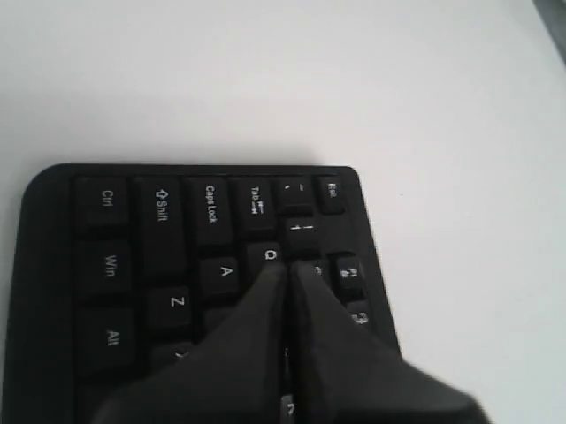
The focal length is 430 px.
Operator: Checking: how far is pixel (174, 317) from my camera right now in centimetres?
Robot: Roughly 15.2 cm.
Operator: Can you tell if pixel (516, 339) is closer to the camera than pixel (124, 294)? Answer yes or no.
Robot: No.
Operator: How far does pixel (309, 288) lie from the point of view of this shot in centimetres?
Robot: Roughly 9.8 cm.
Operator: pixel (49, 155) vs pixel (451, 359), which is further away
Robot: Pixel (451, 359).
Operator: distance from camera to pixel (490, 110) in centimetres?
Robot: Roughly 31.1 cm.
